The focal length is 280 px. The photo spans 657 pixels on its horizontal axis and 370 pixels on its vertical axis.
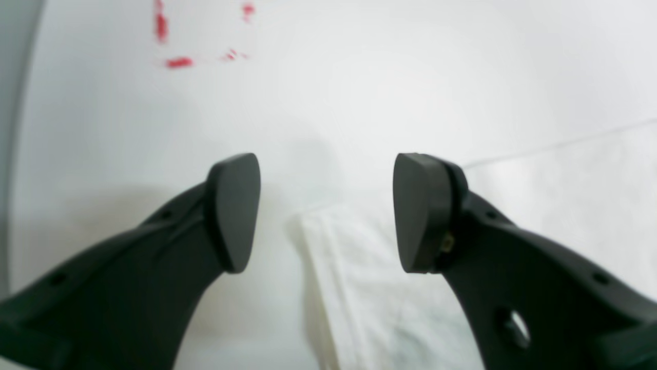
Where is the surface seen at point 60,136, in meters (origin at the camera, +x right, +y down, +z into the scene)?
(-0.228, -0.043, 0.228)

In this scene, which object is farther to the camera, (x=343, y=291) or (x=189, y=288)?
(x=343, y=291)

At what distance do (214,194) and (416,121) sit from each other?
0.134m

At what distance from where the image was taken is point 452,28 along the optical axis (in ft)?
0.582

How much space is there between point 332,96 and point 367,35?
48 millimetres

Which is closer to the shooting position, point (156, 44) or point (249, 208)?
point (249, 208)

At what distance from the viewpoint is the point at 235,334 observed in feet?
0.595

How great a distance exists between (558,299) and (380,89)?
155mm

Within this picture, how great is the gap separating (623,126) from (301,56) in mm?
198

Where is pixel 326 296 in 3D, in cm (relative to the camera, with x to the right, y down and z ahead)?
(-0.5, 6.6, 17.0)

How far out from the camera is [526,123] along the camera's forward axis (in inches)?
6.35

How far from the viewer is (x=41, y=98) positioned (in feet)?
0.786

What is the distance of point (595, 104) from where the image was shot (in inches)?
6.12

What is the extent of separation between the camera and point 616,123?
0.152 metres

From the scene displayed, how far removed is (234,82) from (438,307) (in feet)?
0.658

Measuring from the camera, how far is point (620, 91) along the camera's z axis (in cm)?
15.4

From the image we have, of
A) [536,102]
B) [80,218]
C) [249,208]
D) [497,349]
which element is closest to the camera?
[497,349]

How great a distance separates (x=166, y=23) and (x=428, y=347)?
297 millimetres

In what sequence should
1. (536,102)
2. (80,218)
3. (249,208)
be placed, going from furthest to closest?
(80,218) → (536,102) → (249,208)

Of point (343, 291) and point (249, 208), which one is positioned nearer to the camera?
point (249, 208)

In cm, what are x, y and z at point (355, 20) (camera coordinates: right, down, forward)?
(1.5, -11.5, 19.2)

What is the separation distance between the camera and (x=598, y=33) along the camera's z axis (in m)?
0.160

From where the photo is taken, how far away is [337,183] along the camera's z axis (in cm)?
17.9
